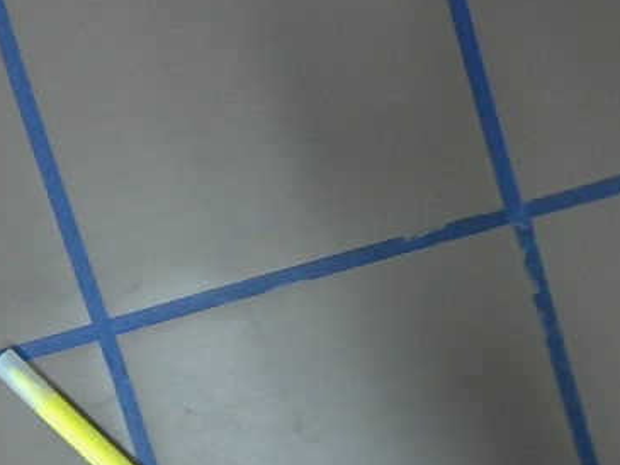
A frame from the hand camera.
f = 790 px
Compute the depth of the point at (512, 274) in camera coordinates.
0.440m
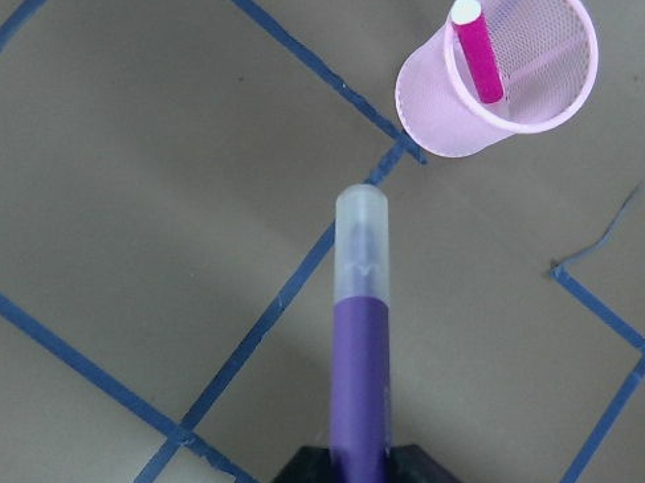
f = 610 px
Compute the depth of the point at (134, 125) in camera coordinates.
0.390m
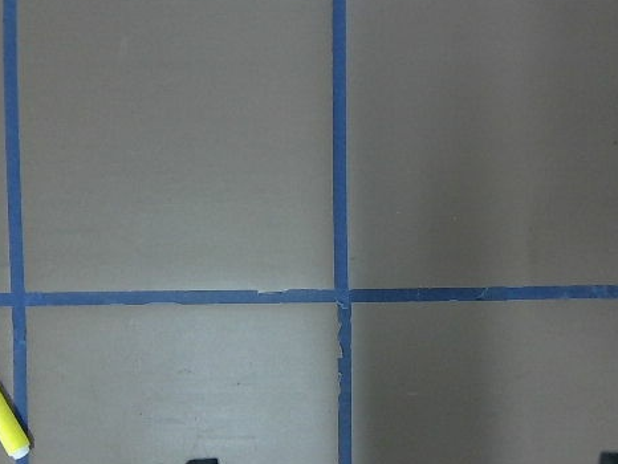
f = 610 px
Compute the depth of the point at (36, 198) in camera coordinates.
0.470m
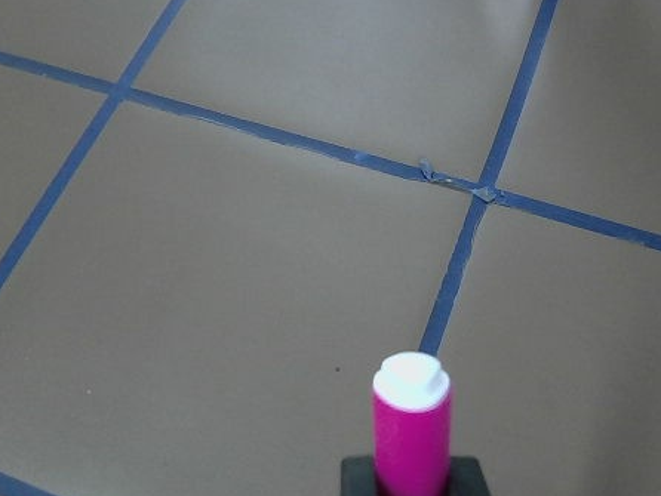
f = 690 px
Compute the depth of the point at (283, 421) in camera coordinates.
0.352m
